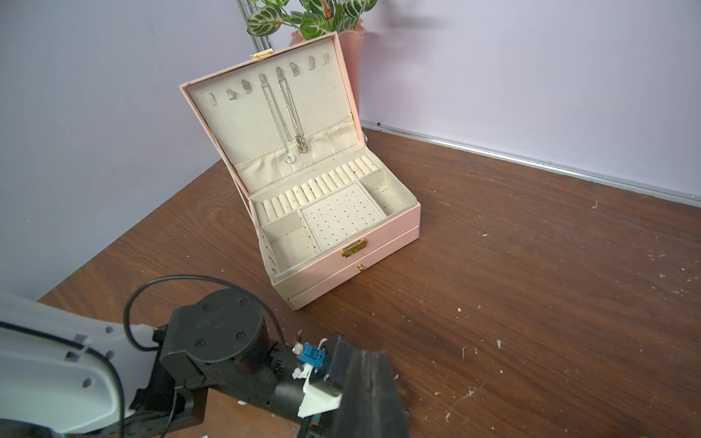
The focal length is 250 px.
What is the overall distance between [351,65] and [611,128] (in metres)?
0.45

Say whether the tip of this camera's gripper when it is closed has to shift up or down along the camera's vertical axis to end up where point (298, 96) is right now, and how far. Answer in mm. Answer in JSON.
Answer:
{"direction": "up", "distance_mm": 239}

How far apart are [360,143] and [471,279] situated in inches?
11.85

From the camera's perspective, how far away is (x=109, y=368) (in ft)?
0.57

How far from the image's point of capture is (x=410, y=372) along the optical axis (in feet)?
1.01

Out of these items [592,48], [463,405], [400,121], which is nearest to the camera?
[463,405]

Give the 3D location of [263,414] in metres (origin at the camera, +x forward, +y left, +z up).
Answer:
(0.297, 0.114, -0.220)

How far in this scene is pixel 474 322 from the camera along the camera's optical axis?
1.107 feet

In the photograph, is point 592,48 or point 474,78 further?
point 474,78

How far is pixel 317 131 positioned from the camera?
0.44 metres

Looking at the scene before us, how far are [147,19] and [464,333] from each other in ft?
2.66

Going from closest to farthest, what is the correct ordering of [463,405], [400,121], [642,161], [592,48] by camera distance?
[463,405]
[592,48]
[642,161]
[400,121]

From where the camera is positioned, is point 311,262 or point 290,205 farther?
point 290,205

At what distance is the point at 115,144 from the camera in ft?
1.72

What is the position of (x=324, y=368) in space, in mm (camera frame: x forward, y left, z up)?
(195, 25, -110)

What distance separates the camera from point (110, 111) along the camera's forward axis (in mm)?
504

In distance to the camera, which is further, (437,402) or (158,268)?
(158,268)

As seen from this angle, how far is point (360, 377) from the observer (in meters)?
0.08

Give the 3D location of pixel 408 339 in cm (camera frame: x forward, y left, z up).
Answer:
(33.2, -7.0, -15.1)

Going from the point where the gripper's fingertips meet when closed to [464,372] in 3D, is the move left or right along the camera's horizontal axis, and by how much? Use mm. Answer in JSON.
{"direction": "right", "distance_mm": 132}

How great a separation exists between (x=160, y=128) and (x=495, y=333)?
30.70 inches

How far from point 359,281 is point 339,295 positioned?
0.04m

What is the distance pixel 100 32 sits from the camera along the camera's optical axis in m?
0.47

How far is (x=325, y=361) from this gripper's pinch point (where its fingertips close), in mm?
121

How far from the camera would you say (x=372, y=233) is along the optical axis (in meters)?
0.35

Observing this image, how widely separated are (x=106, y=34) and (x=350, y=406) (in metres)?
0.73

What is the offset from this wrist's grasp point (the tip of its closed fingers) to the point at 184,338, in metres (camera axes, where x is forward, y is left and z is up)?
(0.087, 0.129, -0.032)
